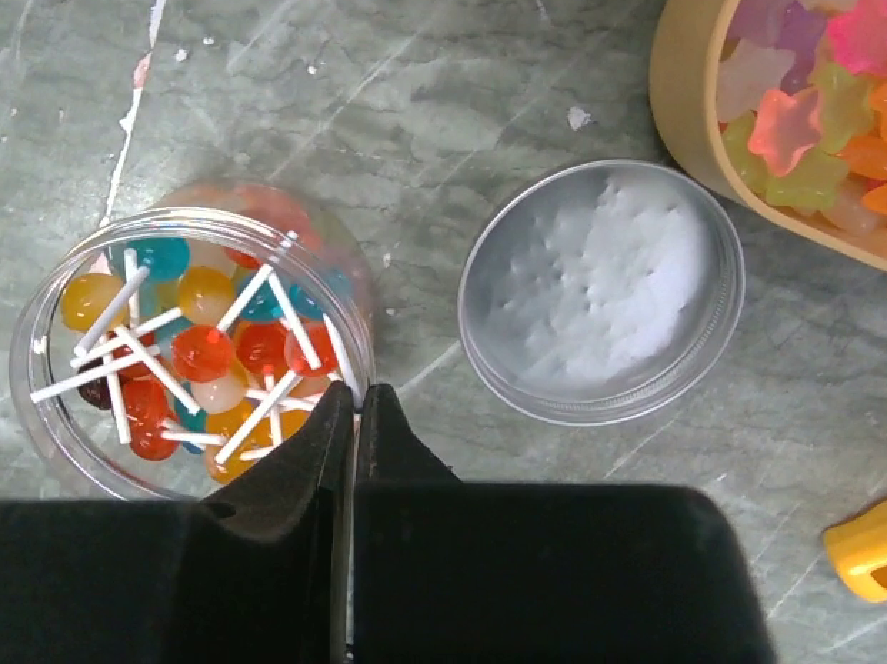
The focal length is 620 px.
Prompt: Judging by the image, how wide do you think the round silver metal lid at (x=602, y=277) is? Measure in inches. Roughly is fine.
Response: 4 in

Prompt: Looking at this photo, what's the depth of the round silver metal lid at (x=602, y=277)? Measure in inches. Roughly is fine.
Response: 8 in

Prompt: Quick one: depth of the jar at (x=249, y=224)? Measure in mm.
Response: 140 mm

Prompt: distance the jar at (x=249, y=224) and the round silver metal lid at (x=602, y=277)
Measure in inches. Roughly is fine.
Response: 4 in

